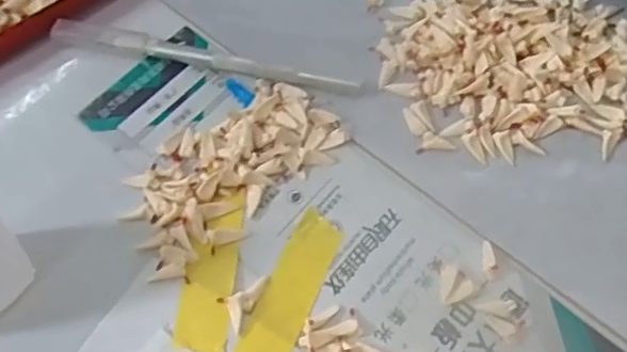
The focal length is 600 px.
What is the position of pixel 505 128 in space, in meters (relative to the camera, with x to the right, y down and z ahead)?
(0.085, -0.021, 0.266)

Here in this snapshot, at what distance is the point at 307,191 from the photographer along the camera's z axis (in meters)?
0.257

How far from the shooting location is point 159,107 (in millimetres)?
273

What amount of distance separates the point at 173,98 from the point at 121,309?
0.098 m

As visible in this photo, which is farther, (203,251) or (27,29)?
(27,29)

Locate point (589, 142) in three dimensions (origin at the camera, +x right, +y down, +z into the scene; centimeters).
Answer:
(12.3, -1.5, 26.8)

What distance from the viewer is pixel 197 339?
22.2 cm

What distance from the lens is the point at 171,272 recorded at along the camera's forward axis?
0.235 meters

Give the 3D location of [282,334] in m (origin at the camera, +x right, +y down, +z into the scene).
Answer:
(-0.012, 0.060, 0.228)

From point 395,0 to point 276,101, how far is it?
0.086 metres

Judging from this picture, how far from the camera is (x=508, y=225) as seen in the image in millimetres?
251

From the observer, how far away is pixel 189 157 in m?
0.258

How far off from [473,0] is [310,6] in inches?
3.17

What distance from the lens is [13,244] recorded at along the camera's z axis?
0.225 metres

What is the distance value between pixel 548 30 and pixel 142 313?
21.9 cm

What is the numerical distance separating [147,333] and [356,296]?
8.0cm

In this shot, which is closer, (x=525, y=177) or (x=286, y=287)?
(x=286, y=287)

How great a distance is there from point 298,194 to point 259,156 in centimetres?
2.3

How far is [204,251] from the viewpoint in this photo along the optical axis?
24.0 centimetres

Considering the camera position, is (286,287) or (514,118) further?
(514,118)

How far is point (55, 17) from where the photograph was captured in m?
0.282
